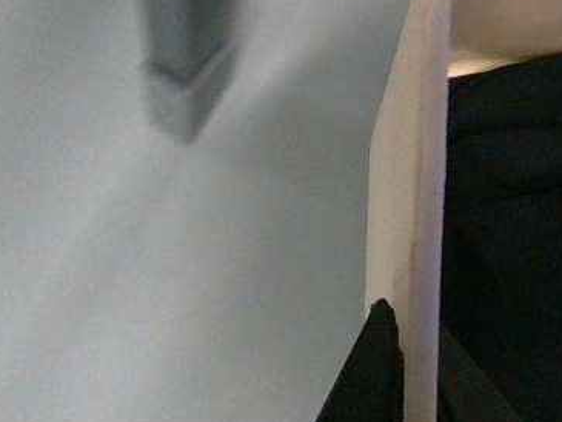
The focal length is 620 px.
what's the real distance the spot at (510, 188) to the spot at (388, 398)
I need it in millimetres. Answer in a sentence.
The vector from the spot at (510, 188) to the spot at (388, 398) has a length of 180 millimetres.
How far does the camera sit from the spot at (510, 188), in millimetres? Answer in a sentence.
Seen from the camera, the spot at (510, 188) lies at a depth of 232 millimetres.
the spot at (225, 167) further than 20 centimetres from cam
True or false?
true
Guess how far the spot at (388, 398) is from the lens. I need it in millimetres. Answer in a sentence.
Looking through the camera, the spot at (388, 398) is about 72 millimetres away.
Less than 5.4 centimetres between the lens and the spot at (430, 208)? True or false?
false
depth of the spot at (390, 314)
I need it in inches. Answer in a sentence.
The spot at (390, 314) is at a depth of 3.4 inches.
